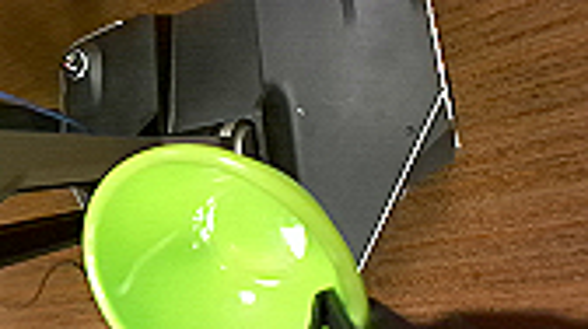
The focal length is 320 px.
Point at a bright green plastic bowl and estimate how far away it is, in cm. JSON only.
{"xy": [215, 246], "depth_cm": 16.6}
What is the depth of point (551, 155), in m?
0.54
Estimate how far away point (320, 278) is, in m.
0.15
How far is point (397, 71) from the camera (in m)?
0.40
